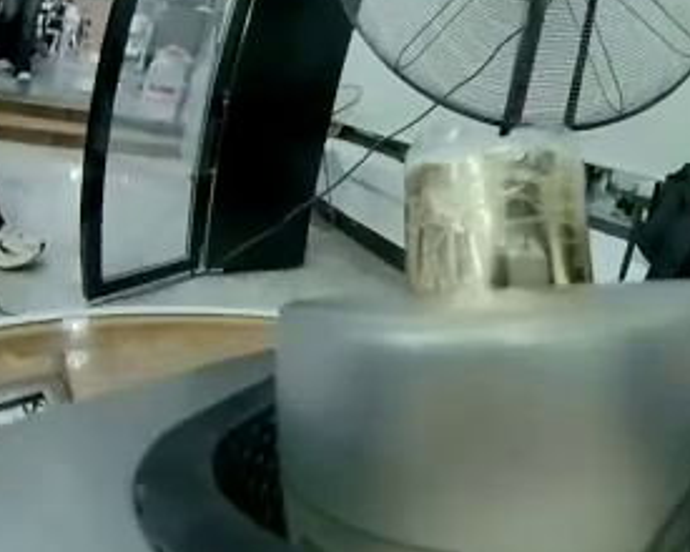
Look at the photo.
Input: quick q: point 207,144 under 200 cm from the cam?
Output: Yes
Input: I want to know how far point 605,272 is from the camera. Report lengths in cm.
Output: 95.0
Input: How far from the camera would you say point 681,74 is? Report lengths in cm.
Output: 39.6
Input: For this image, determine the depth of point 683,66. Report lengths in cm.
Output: 39.0
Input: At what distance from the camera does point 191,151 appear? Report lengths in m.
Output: 1.182
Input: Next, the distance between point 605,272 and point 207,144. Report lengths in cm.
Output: 127.3
